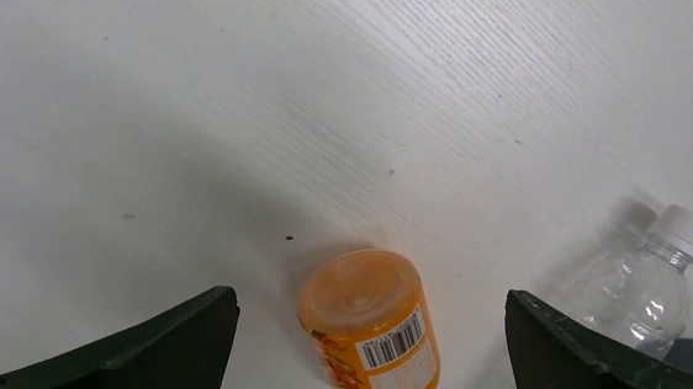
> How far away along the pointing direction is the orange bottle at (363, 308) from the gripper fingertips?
Roughly 4.0 cm.
